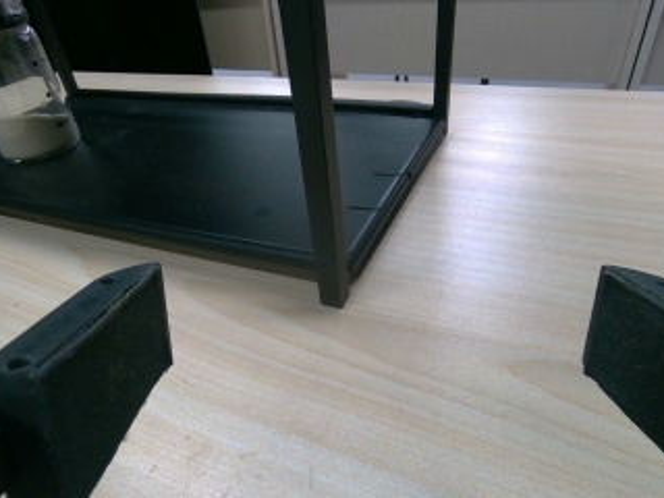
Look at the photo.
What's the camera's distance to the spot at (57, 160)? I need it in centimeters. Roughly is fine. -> 33 cm.
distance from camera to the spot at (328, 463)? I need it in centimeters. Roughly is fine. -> 14 cm.
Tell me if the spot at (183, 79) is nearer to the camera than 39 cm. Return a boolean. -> False
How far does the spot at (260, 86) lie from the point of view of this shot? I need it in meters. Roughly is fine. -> 0.49 m.
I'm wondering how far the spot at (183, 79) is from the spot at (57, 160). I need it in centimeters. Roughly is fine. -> 26 cm.
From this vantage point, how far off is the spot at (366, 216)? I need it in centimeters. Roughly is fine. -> 22 cm.
